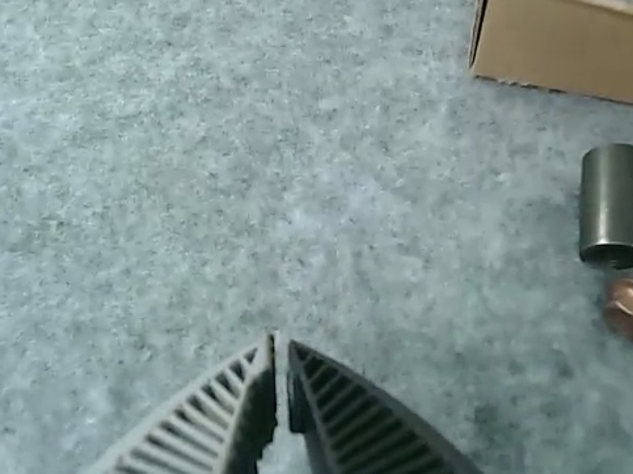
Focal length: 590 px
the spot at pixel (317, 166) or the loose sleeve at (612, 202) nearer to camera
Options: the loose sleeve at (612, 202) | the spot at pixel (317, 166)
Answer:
the loose sleeve at (612, 202)
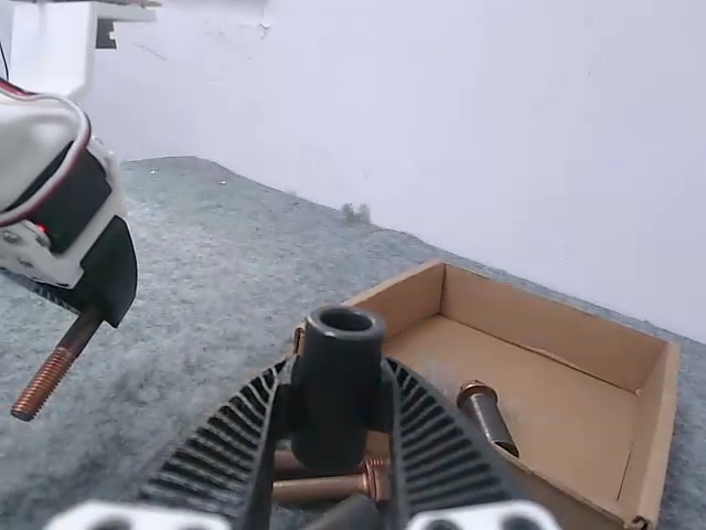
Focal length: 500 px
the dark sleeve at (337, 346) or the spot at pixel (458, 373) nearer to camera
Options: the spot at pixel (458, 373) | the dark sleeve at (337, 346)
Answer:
the dark sleeve at (337, 346)
